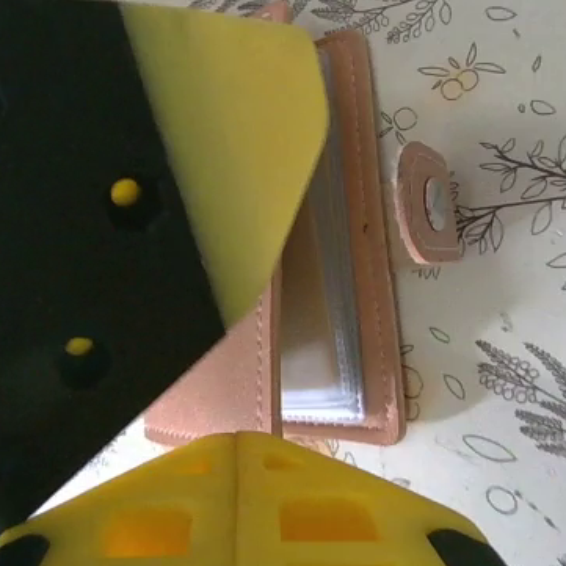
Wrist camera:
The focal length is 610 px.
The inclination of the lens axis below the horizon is 56°.
